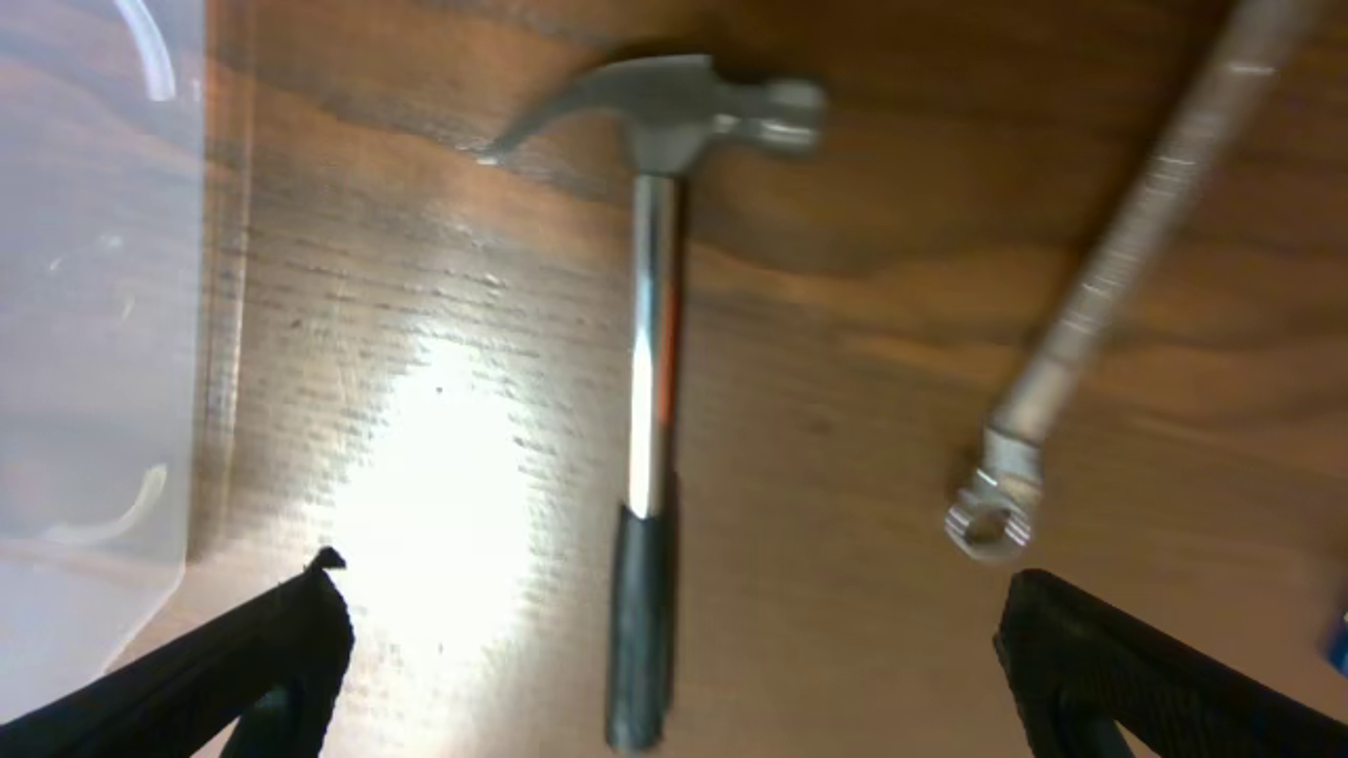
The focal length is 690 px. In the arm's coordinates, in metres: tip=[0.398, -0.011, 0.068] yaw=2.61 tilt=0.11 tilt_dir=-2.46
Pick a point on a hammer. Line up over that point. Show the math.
Hammer: at (681, 106)
Going straight down, the gripper lands at: (657, 418)
Offset right in the picture ≈ 0.005 m
Offset up in the picture ≈ 0.071 m
Picture right, in the arm's axes = (cos(yaw), sin(yaw)) = (cos(2.61), sin(2.61)) = (-0.862, 0.507)
Picture up, in the arm's axes = (-sin(yaw), cos(yaw)) = (-0.507, -0.862)
Move = offset right × picture right + offset up × picture up = 0.005 × (-0.862, 0.507) + 0.071 × (-0.507, -0.862) = (-0.040, -0.059) m
New position = tip + move = (0.398, -0.011) + (-0.040, -0.059) = (0.358, -0.070) m
Distance to move = √((-0.040)² + (-0.059)²) = 0.071 m
Lined up before the move (within 0.02 m)? 0.071 ≥ 0.02, so no
